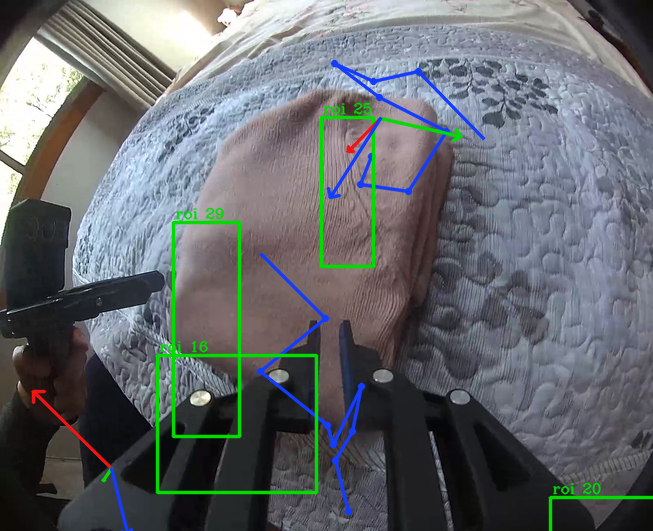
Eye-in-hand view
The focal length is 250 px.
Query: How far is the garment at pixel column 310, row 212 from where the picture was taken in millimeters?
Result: 169 millimeters
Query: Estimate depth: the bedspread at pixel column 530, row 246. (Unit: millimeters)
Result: 135 millimeters
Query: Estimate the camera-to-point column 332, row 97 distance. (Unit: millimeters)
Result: 191 millimeters
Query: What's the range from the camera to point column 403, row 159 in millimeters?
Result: 156 millimeters
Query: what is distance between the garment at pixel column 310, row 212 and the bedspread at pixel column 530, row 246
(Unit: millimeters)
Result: 162 millimeters
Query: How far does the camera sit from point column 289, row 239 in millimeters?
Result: 169 millimeters
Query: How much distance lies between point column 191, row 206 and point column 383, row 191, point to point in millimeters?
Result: 281 millimeters
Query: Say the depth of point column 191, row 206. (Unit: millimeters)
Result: 312 millimeters
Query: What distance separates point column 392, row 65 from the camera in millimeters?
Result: 286 millimeters
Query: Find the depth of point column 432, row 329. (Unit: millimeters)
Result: 158 millimeters
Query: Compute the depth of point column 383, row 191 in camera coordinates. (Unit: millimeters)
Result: 154 millimeters
